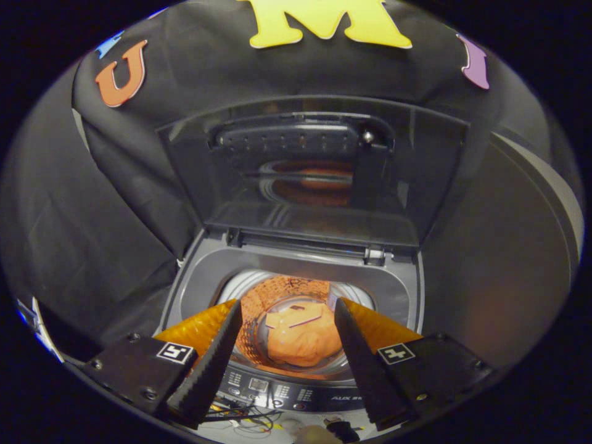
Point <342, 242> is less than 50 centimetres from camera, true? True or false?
true

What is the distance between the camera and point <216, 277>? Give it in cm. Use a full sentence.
From the look of it, point <216, 277> is 31.2 centimetres from the camera.

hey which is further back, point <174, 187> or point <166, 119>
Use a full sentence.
Of point <174, 187> and point <166, 119>, the one with the larger depth is point <174, 187>.

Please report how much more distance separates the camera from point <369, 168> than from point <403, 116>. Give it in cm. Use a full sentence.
Behind point <403, 116>, at a greater camera distance, sits point <369, 168>, by 4.8 centimetres.

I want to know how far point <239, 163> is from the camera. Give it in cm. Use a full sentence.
The photo places point <239, 163> at a depth of 20.9 centimetres.

